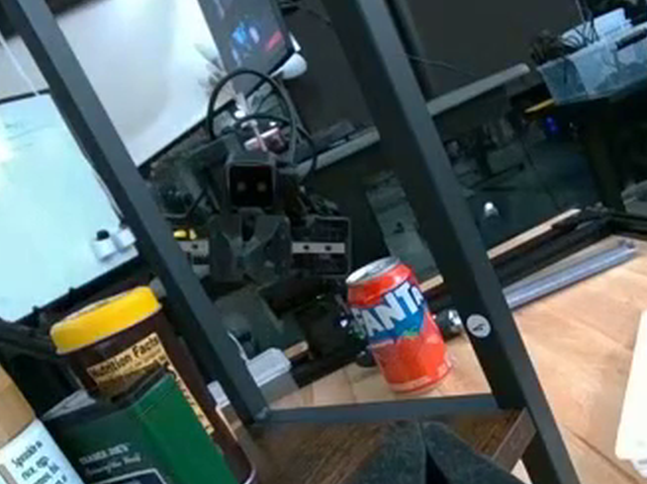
Q1. If the robot turned its wrist camera as little as possible so that the yellow-lidded jar @ [113, 322] just slipped out of view, would it turn left or right? Return JSON.
A1. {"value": "right"}

Q2. To put the yellow-lidded jar @ [113, 322] at the image centre by sliding the object itself, should it move right or left? Return JSON.
A2. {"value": "right"}

